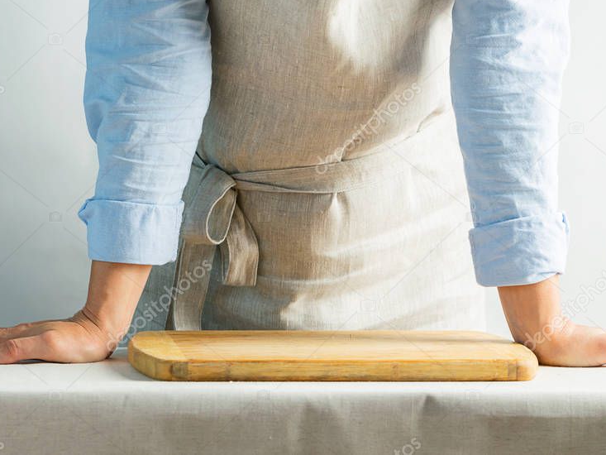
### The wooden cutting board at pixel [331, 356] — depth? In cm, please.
130 cm from the camera.

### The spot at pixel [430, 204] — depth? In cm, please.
168 cm from the camera.

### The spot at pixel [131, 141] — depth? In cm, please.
142 cm from the camera.

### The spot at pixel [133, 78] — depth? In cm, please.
143 cm from the camera.

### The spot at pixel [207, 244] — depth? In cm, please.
160 cm from the camera.

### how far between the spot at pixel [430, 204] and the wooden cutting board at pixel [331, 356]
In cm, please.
Close to 42 cm.

